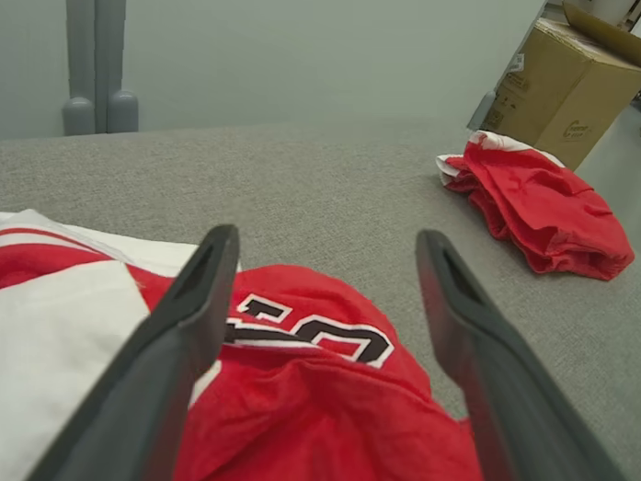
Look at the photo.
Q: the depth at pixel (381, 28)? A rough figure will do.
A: 29 inches
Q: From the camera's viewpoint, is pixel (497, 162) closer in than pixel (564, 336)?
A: no
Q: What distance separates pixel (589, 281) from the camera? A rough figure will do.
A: 14 inches
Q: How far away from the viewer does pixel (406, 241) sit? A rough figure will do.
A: 13 inches
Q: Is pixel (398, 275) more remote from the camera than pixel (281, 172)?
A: no
